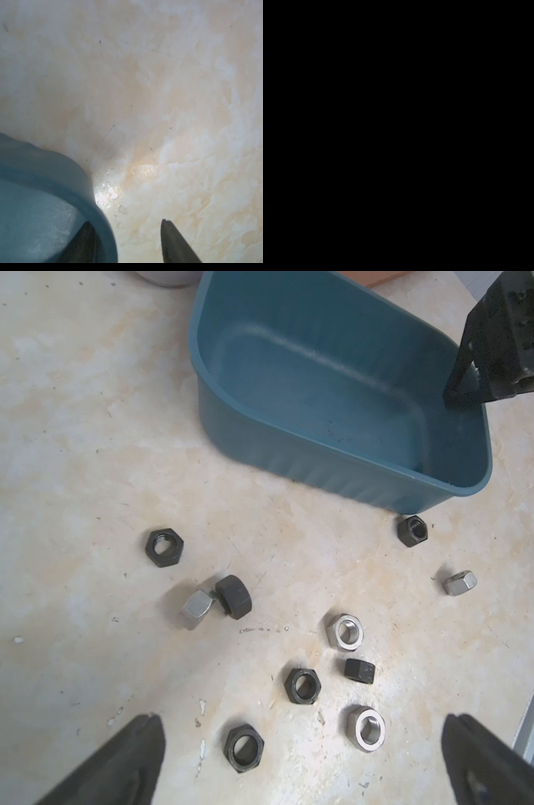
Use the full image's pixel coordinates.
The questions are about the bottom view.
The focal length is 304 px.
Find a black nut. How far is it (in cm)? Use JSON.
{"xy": [243, 740], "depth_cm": 18.1}
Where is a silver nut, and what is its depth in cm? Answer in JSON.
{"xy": [364, 728], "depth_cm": 20.8}
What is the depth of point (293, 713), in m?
0.20
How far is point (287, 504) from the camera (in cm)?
24.2
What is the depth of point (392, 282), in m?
0.40
